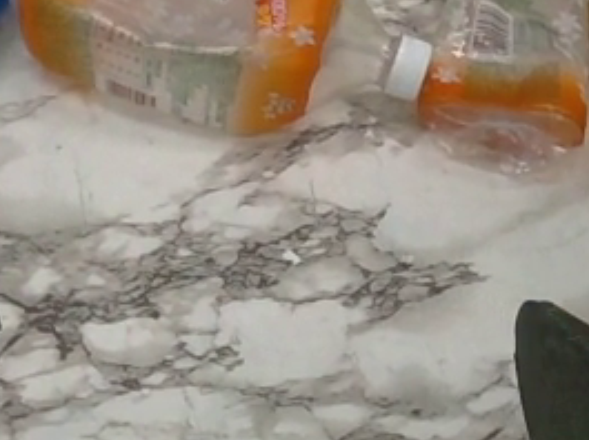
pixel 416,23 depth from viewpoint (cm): 49.9
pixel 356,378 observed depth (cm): 37.7
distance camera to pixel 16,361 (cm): 36.3
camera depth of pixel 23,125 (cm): 42.8
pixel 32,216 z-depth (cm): 40.1
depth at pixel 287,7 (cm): 39.7
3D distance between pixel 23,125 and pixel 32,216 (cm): 5.4
